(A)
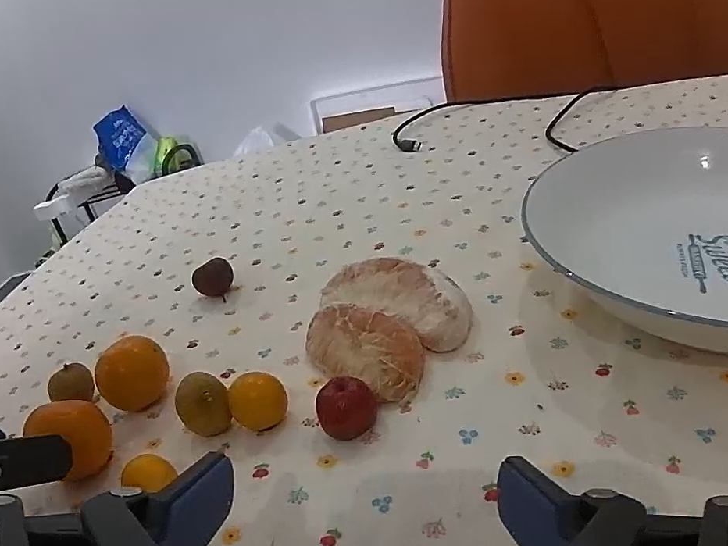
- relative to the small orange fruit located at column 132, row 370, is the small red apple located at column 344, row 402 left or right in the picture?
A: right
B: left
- A
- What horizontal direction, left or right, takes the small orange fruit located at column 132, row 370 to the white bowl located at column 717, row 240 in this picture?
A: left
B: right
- B
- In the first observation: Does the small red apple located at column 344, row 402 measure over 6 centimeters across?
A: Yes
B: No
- B
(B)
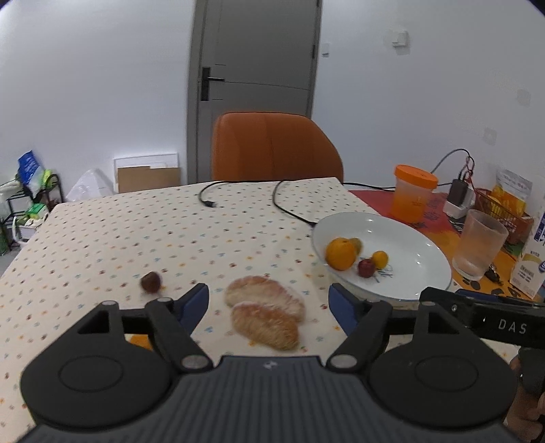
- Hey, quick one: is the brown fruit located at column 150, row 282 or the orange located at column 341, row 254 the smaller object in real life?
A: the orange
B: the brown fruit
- B
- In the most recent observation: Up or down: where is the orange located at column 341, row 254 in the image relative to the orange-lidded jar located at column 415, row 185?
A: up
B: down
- B
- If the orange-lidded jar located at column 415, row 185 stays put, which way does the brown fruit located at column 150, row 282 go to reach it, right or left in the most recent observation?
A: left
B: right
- B
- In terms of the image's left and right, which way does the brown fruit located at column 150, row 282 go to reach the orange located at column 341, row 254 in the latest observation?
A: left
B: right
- B
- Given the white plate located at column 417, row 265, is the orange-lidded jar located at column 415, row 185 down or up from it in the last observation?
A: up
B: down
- A
